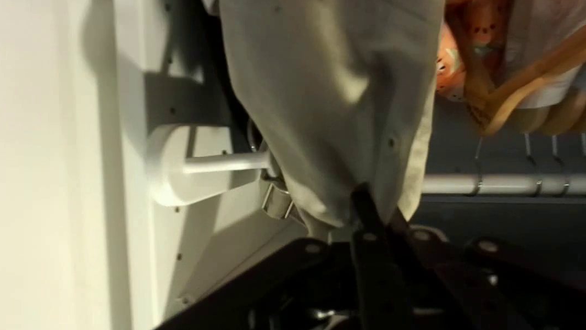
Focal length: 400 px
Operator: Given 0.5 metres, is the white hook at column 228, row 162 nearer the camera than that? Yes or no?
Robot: yes
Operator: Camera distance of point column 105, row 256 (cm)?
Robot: 26.1 centimetres
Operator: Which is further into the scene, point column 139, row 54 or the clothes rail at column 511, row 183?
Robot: the clothes rail at column 511, row 183
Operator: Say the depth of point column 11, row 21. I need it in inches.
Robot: 7.7 inches
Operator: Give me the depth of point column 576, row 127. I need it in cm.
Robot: 44.8 centimetres
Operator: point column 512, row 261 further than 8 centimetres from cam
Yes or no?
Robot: yes
